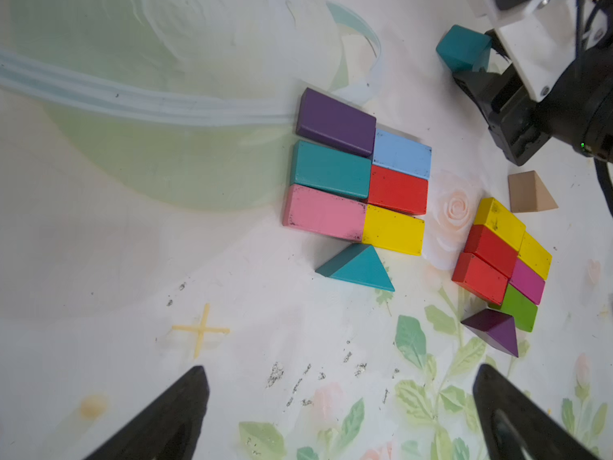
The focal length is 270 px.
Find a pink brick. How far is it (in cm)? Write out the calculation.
Position in the image: (319, 212)
Edge pixels: (286, 204), (364, 222)
Apparent size = √((364 − 286)² + (222 − 204)²) = 80 px
Physical size ≈ 6.1 cm
Distance = focal length × physical size / apparent size = 270 × 6.1 / 80 = 20.6 cm
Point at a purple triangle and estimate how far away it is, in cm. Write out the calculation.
Position in the image: (491, 324)
Edge pixels: (488, 342), (502, 312)
Apparent size = √((502 − 488)² + (342 − 312)²) = 33 px
Physical size ≈ 3.3 cm
Distance = focal length × physical size / apparent size = 270 × 3.3 / 33 = 27.0 cm
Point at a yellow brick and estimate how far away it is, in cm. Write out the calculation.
Position in the image: (391, 230)
Edge pixels: (389, 249), (397, 212)
Apparent size = √((397 − 389)² + (249 − 212)²) = 38 px
Physical size ≈ 3.0 cm
Distance = focal length × physical size / apparent size = 270 × 3.0 / 38 = 21.3 cm
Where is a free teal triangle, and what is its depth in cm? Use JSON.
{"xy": [357, 265], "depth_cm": 19.3}
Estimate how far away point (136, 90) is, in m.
0.163
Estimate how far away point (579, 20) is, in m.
0.170
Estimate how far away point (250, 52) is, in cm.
19.2
